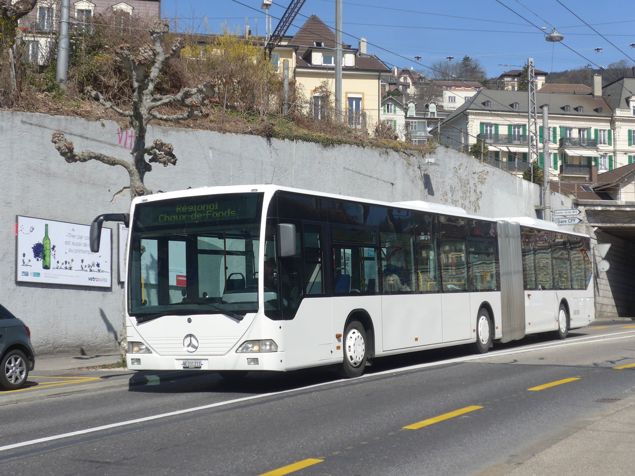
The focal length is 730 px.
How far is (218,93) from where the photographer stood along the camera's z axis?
2316cm

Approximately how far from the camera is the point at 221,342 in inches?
384

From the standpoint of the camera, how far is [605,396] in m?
9.52

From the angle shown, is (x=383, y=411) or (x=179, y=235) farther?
(x=179, y=235)

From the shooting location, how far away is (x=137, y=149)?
13.6 metres

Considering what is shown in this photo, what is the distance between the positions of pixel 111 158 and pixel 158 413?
6557mm

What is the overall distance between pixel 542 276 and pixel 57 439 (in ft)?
49.0

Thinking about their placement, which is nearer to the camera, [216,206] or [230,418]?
[230,418]

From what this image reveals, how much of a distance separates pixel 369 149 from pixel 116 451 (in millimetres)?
19414

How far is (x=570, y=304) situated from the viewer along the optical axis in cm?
2098

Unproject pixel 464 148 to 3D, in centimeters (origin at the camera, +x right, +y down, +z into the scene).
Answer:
(633, -385, 3139)

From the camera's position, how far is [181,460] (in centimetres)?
607

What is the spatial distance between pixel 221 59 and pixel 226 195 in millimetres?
14826

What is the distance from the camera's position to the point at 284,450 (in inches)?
252

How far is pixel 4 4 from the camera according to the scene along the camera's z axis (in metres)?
18.0

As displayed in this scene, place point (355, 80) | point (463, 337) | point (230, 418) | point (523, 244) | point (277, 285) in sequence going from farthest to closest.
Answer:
point (355, 80), point (523, 244), point (463, 337), point (277, 285), point (230, 418)

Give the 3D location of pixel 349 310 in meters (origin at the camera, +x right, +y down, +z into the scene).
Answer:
(0.50, 1.12, 11.32)

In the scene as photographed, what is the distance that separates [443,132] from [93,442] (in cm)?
2520

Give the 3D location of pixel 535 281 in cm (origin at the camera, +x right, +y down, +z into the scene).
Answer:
(563, 113, 1891)

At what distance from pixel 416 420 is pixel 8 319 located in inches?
266

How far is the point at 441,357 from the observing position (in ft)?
50.6

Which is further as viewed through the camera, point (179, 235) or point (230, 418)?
point (179, 235)

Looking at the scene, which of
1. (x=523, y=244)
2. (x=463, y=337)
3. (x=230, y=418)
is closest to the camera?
(x=230, y=418)
